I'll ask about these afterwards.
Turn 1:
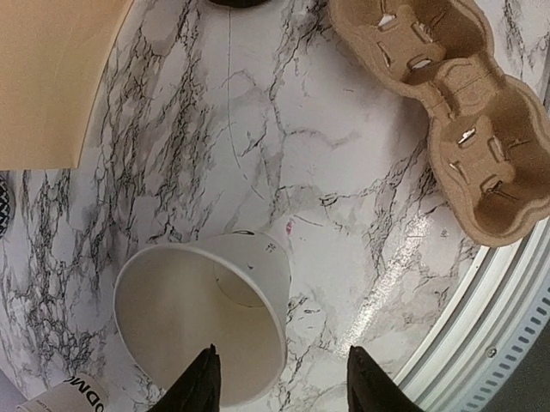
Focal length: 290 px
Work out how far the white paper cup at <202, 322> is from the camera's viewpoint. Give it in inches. 7.2 inches, roughly.
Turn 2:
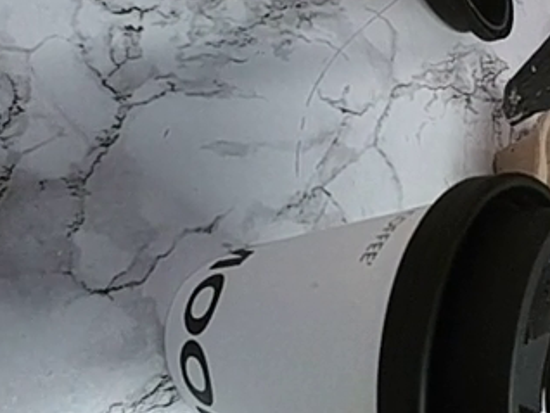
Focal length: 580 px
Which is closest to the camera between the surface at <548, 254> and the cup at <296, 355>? The surface at <548, 254> is closer.
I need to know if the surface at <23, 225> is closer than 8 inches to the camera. yes
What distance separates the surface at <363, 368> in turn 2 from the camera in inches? Roughly 4.0 inches from the viewpoint.
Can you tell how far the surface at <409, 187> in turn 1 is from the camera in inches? About 7.8 inches.
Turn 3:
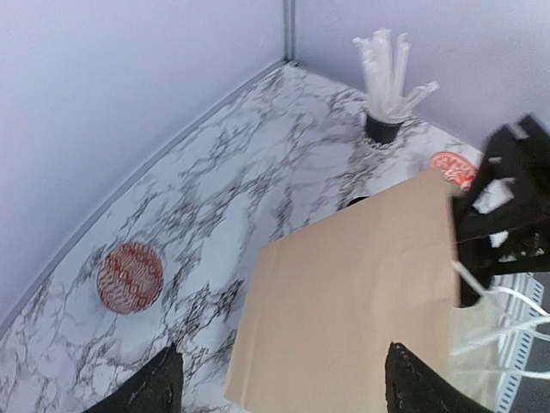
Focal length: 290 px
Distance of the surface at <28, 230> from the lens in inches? 15.8 inches from the camera.
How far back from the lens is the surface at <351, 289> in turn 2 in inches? It's 4.5 inches away.
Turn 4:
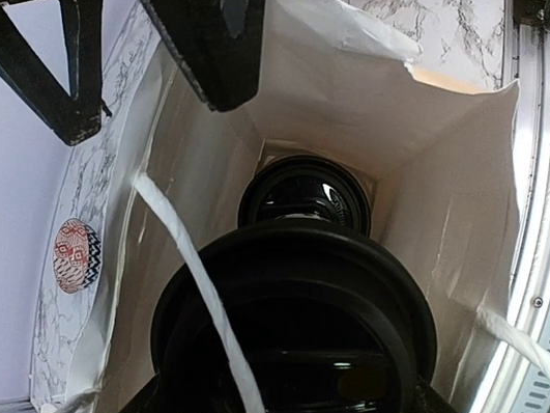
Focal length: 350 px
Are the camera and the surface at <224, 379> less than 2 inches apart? no
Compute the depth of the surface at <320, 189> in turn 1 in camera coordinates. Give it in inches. Approximately 8.3 inches.
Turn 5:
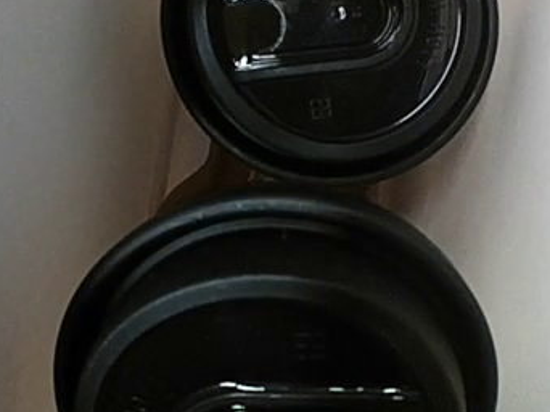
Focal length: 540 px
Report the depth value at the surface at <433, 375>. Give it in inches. About 3.0 inches from the camera.
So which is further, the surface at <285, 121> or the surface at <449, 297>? Farther: the surface at <285, 121>
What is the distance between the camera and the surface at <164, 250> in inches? Somewhere near 3.5 inches.
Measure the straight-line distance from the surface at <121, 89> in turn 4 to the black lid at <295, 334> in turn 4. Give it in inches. Estimated: 25.0 inches.
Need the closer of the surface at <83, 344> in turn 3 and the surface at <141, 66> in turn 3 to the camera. The surface at <83, 344> in turn 3 is closer.
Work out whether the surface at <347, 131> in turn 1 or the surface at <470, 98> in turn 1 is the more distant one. I'd go with the surface at <347, 131> in turn 1.
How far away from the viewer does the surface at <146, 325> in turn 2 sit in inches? Close to 7.1 inches.
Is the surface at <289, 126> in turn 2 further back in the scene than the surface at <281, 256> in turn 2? yes
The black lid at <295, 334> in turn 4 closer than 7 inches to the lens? yes
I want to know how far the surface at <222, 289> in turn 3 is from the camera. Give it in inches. Somewhere near 17.2 inches.
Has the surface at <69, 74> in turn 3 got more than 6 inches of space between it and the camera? yes
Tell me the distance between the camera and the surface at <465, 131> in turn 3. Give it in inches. 25.5 inches, roughly.
